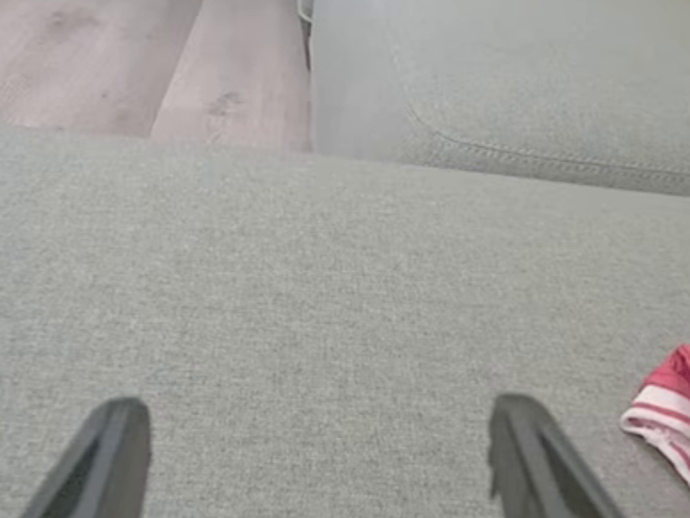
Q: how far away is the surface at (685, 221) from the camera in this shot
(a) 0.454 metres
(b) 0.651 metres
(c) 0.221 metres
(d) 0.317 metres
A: (a)
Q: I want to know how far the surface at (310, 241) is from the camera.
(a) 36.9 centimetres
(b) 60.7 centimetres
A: (a)
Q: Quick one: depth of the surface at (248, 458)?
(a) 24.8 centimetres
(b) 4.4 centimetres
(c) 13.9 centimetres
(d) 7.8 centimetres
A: (a)
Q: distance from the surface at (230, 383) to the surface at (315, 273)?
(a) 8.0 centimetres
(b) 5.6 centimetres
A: (a)
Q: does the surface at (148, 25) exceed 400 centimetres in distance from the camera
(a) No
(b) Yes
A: (a)
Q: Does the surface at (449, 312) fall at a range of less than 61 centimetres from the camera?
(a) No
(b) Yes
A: (b)
